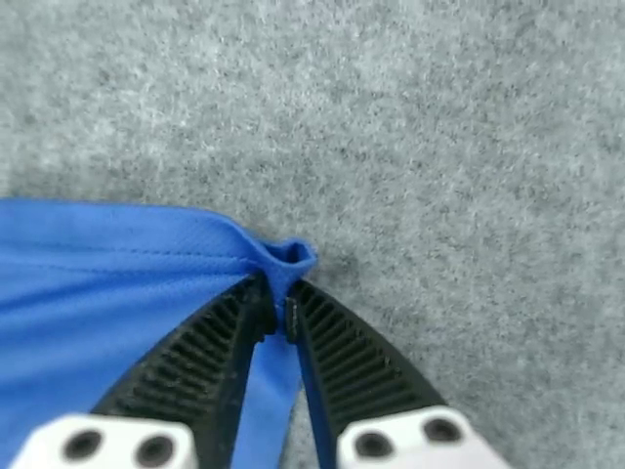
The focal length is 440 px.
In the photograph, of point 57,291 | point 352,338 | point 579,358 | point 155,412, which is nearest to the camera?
point 155,412

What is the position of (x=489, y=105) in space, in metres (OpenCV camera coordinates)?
(0.060, -0.040, 0.145)

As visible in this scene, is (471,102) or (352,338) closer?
(352,338)

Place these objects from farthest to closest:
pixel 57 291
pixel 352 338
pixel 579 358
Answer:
pixel 579 358 > pixel 57 291 > pixel 352 338

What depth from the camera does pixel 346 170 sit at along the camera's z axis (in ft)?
0.47

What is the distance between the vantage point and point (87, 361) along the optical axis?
132 millimetres

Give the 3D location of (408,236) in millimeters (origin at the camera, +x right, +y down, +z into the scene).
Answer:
(33, 3, 145)

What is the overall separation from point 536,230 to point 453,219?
29 millimetres

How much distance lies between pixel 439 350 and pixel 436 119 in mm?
76

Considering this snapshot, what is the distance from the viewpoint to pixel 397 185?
0.14m

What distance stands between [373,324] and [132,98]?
0.10 meters

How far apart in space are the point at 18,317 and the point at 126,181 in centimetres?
5.0

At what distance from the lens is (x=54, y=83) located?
13.0cm

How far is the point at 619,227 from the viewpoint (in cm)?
15.3

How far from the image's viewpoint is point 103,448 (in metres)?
0.07

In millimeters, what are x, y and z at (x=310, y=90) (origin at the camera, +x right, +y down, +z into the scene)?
(1, -43, 139)

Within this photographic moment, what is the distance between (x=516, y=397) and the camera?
0.15 meters

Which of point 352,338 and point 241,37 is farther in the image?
point 241,37

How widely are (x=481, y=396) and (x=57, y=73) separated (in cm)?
16.9

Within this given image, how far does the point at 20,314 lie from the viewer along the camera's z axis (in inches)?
5.10

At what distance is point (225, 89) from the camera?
0.14 metres

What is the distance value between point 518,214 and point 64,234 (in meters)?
0.14
